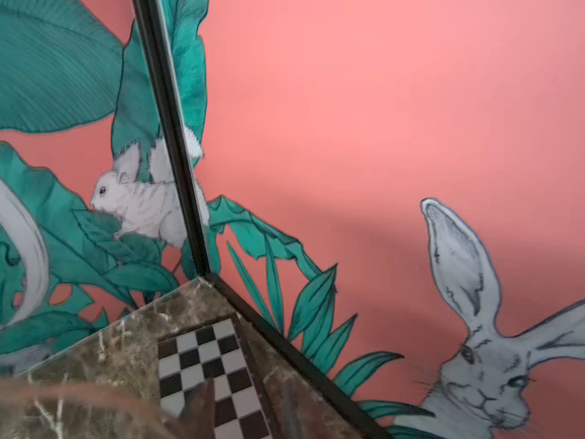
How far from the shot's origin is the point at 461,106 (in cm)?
22.1

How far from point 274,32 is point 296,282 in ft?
0.982

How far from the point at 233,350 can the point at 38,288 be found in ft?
1.231

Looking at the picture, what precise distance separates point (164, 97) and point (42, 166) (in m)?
0.232

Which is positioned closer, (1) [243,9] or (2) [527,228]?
(2) [527,228]

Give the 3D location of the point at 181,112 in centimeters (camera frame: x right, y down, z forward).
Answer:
(-21.1, -18.8, 51.1)

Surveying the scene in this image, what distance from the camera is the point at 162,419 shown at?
33.3 cm

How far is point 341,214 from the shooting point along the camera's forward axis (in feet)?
1.068

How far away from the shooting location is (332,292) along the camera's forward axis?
37.9cm

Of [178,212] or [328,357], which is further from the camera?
[178,212]

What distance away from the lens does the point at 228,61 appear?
374mm

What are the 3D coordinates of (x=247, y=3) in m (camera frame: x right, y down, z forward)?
(-0.053, -0.224, 0.321)

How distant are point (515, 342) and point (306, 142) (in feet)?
0.806

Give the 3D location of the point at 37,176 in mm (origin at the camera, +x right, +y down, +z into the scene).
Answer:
(-412, -65, 395)

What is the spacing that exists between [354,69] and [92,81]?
421mm

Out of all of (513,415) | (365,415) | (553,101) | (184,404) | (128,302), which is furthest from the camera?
(128,302)

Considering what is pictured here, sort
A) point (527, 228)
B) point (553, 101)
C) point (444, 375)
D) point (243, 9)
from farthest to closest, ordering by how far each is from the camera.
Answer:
point (243, 9), point (444, 375), point (527, 228), point (553, 101)

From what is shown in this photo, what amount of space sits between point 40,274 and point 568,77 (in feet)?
2.185

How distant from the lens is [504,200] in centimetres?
22.2

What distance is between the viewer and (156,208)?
56.0cm

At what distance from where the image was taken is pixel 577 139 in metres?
0.189

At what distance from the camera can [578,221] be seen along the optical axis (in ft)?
0.658

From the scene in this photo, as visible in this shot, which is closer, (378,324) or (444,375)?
(444,375)
